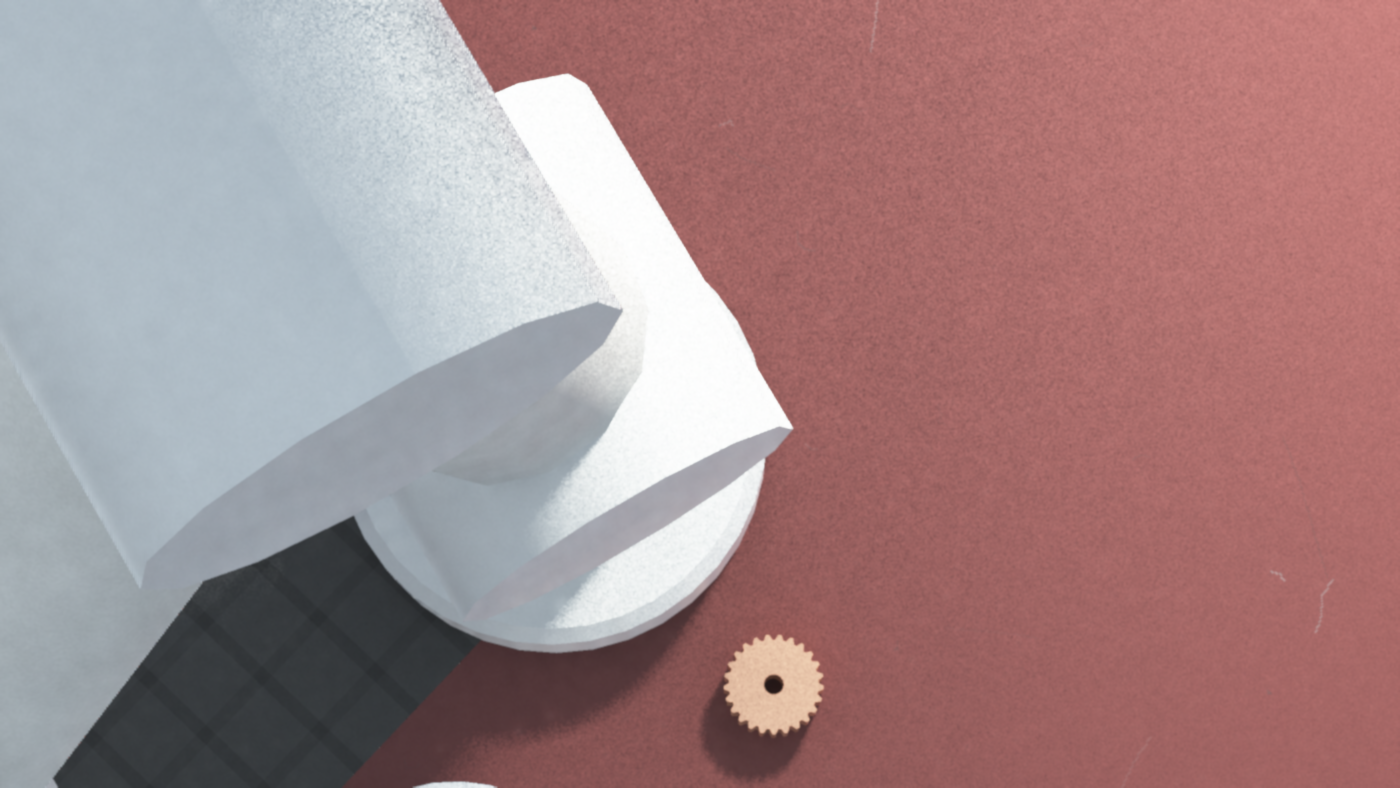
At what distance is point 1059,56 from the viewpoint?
1044 millimetres

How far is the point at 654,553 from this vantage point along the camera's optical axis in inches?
38.86

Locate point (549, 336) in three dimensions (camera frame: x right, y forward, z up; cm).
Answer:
(-2.4, 57.9, 0.9)

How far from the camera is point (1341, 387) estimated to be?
1.03 m

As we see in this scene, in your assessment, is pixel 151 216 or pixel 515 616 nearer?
pixel 151 216

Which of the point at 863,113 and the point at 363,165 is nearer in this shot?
the point at 363,165

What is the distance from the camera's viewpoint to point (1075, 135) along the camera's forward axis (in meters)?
1.04

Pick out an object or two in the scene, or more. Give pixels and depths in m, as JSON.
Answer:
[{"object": "gear", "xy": [778, 667], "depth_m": 1.001}]

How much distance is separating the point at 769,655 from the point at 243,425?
0.47 m

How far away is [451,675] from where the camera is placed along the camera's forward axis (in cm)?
101.7

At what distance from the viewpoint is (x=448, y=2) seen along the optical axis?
1048 mm

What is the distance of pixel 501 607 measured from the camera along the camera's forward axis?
2.858 ft

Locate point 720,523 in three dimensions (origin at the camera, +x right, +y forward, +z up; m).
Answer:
(0.006, 0.988, -0.036)

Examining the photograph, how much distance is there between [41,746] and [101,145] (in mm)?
162

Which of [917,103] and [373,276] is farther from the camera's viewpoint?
[917,103]

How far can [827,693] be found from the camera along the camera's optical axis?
1016 millimetres

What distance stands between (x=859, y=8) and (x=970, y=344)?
4.13 inches

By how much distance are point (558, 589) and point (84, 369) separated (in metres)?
0.43
